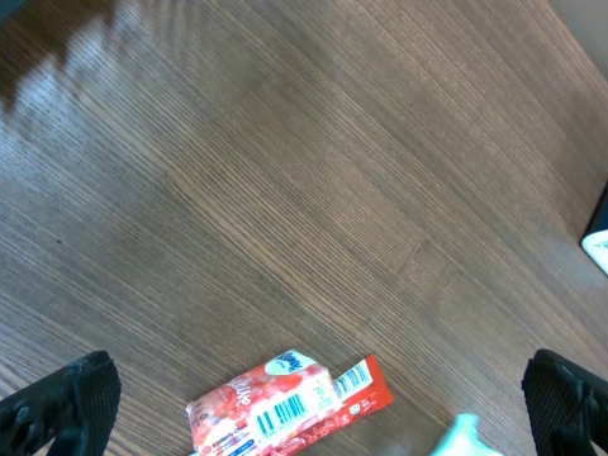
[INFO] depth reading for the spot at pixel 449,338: 308 millimeters.
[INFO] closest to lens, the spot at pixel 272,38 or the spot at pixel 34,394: The spot at pixel 34,394.
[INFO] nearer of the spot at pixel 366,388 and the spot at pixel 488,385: The spot at pixel 366,388.
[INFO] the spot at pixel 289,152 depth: 278 millimeters.
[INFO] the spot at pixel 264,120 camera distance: 274 millimeters.
